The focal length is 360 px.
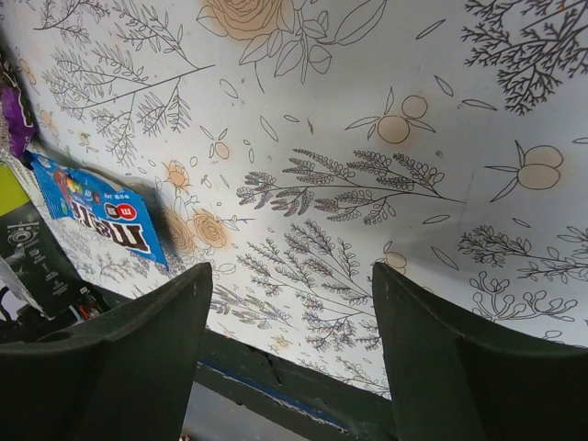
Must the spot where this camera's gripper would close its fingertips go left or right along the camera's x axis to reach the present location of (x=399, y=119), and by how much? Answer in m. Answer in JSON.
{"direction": "right", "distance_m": 0.038}

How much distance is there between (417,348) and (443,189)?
2.42 inches

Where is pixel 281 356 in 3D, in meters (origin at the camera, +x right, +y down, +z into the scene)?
(-0.010, 0.100, 0.272)

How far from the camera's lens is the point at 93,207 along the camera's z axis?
0.257 meters

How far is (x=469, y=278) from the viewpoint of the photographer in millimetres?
144

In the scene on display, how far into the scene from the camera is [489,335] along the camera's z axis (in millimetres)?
75

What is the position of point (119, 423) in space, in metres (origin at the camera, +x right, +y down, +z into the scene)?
(-0.036, 0.041, 0.073)

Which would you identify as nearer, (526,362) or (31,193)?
(526,362)

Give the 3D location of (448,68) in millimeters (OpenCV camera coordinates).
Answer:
(46, -47, 107)

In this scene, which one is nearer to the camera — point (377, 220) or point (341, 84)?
point (341, 84)

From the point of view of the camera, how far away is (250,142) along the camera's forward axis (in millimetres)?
168

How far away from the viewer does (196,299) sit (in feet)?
0.412

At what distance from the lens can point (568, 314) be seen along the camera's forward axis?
0.427 ft

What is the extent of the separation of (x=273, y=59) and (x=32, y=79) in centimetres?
20.3

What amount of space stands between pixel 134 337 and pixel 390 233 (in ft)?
0.356

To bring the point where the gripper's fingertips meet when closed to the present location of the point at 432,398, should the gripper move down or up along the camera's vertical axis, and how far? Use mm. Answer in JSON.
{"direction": "down", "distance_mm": 21}

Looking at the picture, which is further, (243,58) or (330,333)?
(330,333)

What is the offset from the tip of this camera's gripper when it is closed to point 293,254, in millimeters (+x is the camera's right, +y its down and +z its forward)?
(1, -3, 47)

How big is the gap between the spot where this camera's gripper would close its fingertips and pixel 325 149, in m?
0.052

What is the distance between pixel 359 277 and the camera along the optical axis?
0.179 metres

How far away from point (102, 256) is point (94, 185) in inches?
5.57

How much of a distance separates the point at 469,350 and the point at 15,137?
32.8cm

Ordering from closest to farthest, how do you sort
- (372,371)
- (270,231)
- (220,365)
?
(270,231) → (372,371) → (220,365)

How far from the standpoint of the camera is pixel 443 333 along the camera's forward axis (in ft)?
0.256

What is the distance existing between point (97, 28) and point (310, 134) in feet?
0.417

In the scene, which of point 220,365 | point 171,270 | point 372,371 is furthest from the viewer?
point 220,365

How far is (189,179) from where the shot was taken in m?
0.209
